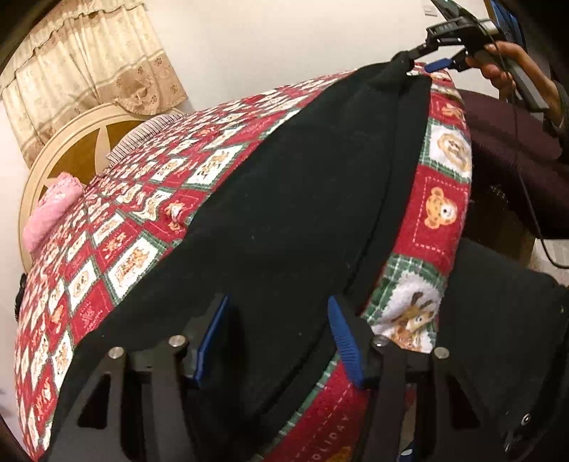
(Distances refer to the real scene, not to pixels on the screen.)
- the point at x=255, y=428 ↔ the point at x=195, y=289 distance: 9.3 cm.
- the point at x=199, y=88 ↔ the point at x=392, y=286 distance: 223.0 cm.
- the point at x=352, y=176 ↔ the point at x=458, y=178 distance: 10.6 cm.
